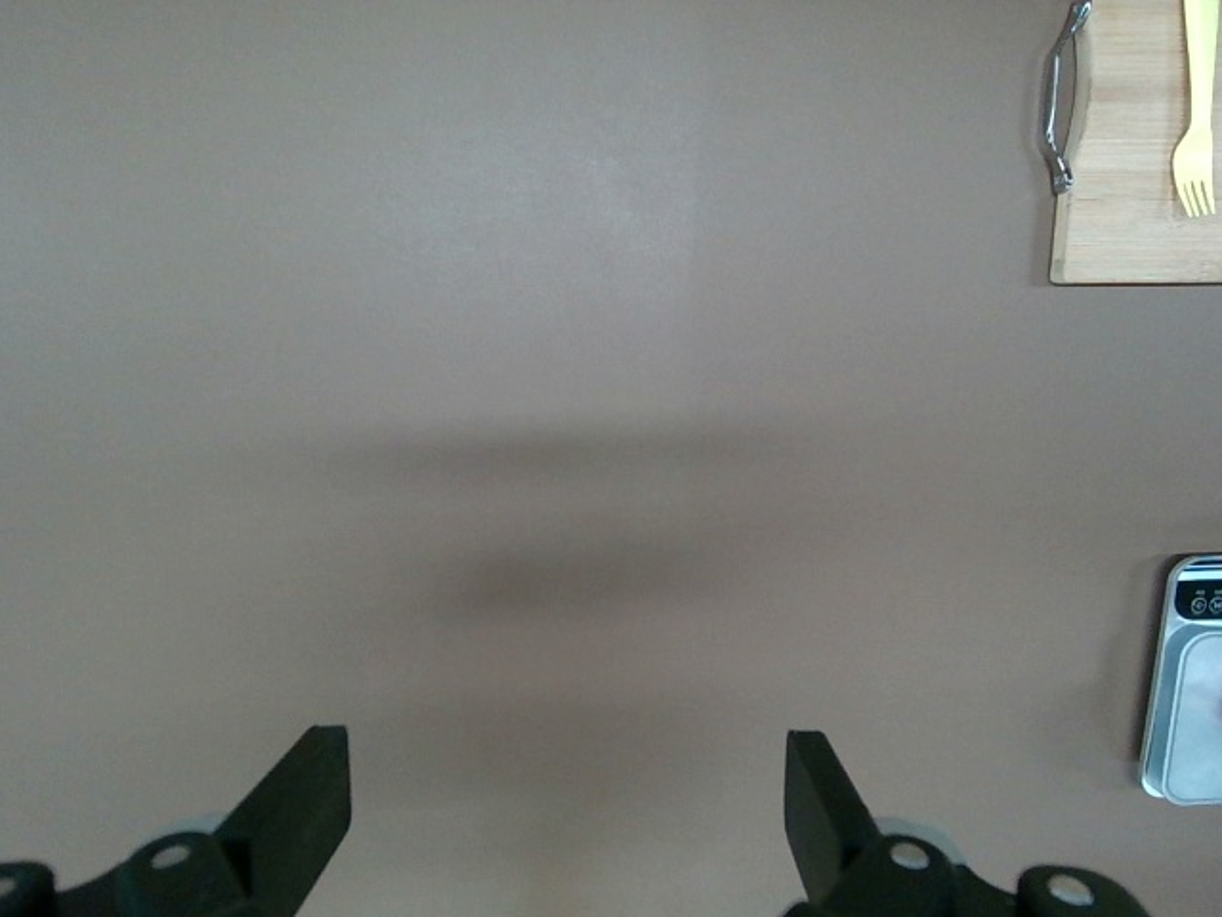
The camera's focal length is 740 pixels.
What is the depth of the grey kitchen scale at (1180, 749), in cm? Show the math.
Actual span ≈ 19.2 cm
Edge pixels: (1180, 562), (1180, 803)
Span in pixels = 803 − 562 = 241 px
Depth = focal length × actual span / span in pixels = 740 × 19.2 / 241 = 59.0 cm
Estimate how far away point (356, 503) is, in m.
0.51
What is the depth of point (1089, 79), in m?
0.48
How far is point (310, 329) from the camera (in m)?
0.49
